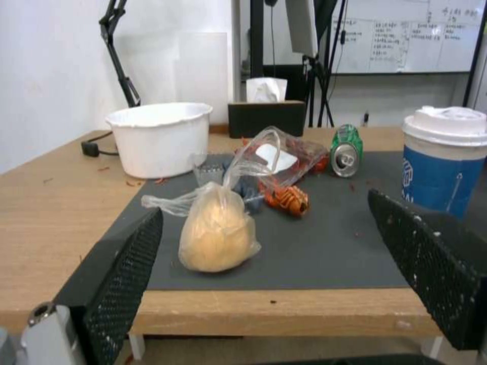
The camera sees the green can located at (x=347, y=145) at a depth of 48.4 cm.
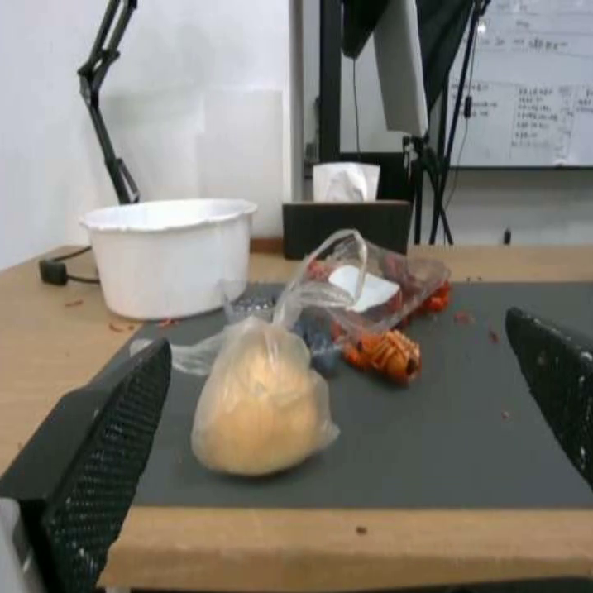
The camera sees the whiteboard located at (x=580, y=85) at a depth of 232.9 cm.
